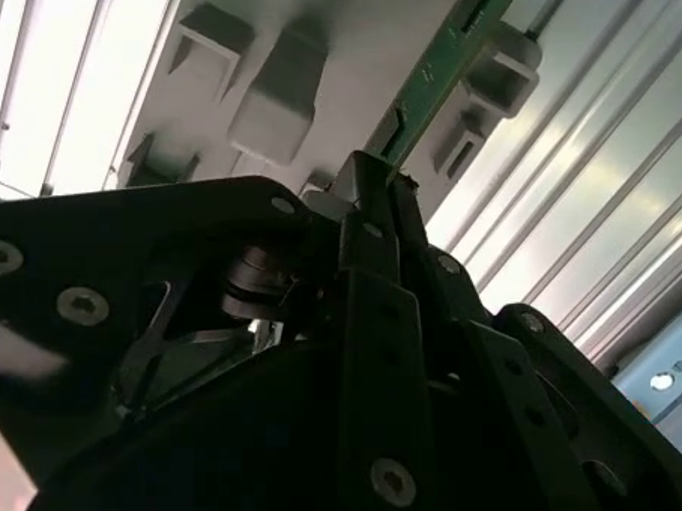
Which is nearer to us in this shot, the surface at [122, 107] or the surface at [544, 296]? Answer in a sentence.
The surface at [122, 107] is in front.
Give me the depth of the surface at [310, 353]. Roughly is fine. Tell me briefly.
About 9 cm.
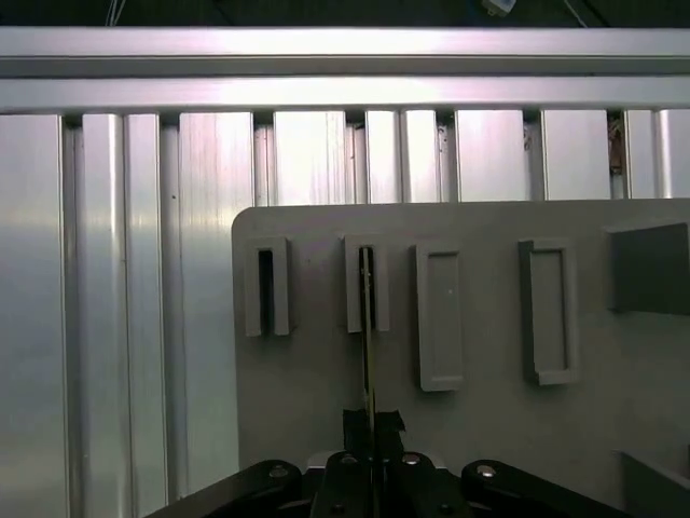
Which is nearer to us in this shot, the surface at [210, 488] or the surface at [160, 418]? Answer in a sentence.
The surface at [210, 488] is in front.
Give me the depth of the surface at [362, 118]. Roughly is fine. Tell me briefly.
About 19 cm.
